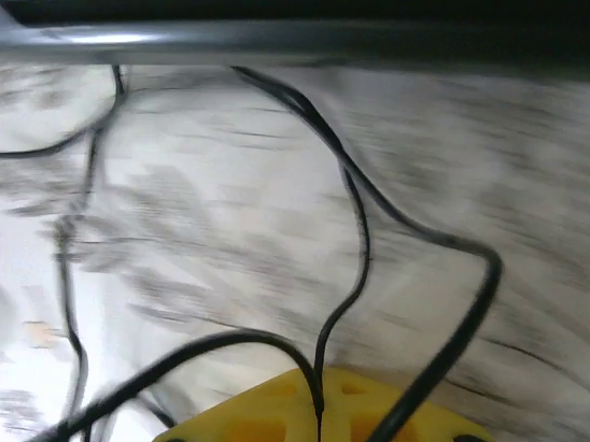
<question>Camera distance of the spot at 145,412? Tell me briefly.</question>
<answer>Roughly 4.2 inches.</answer>
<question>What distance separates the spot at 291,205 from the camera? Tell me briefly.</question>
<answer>Close to 3.5 inches.</answer>
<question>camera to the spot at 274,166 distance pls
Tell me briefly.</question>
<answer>3.5 inches, roughly.</answer>
